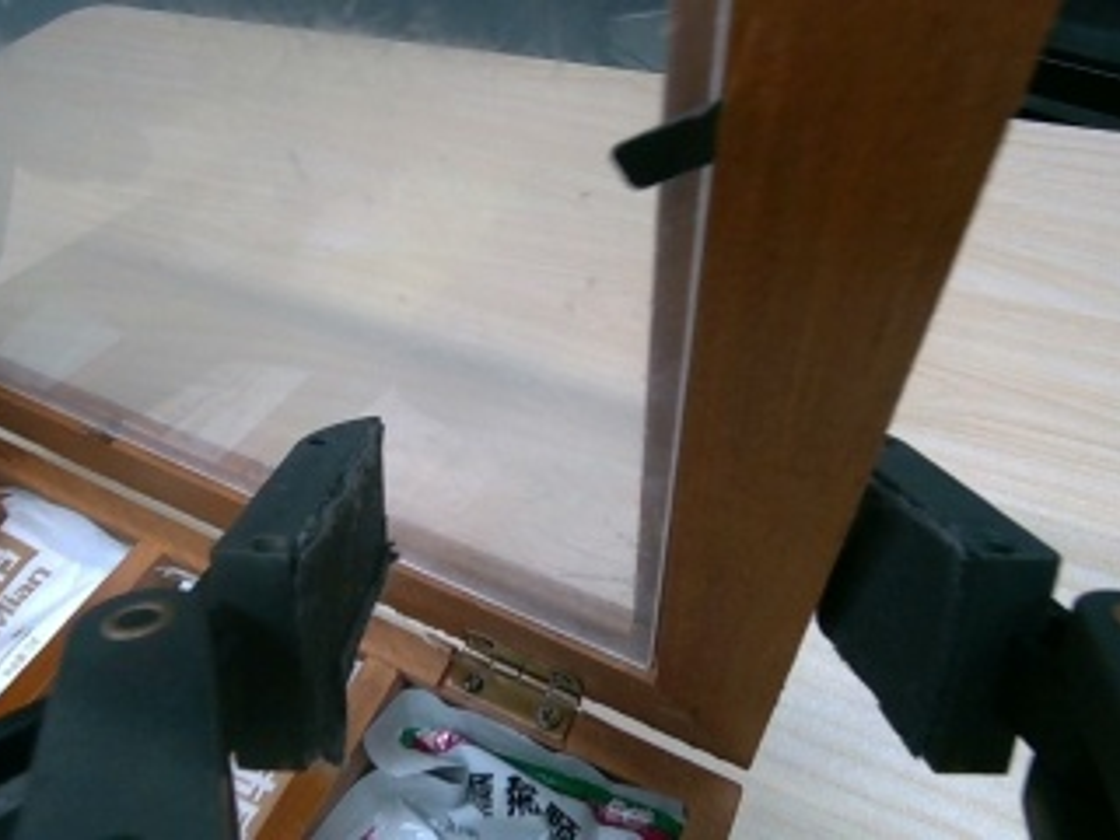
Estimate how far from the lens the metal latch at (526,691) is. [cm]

approx. 13.9cm

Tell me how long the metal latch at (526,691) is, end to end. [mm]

approx. 25mm

